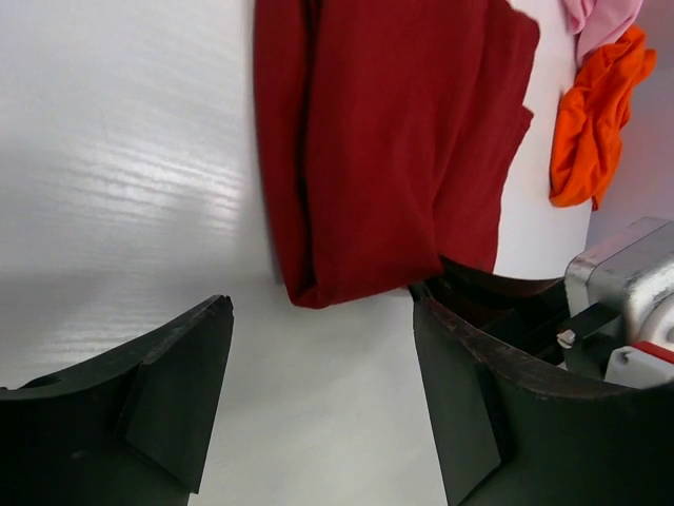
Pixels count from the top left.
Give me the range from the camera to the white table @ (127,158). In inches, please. Approximately 6.2 inches
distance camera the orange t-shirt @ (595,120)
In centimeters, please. Approximately 51.9 centimeters
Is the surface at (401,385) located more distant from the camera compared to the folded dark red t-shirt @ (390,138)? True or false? True
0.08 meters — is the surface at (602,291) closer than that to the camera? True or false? False
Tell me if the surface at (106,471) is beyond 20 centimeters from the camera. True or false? False
